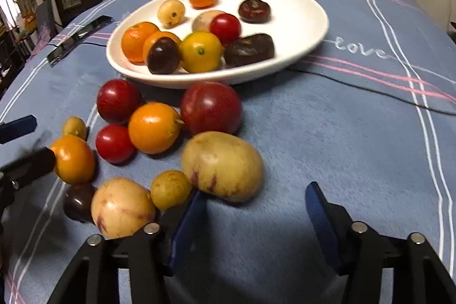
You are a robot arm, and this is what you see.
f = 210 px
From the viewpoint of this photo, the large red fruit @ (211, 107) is 121 mm away.
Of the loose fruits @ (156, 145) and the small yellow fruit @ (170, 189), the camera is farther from the loose fruits.
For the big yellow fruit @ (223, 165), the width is 32 mm.
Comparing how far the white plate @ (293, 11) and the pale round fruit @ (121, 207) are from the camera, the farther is the white plate.
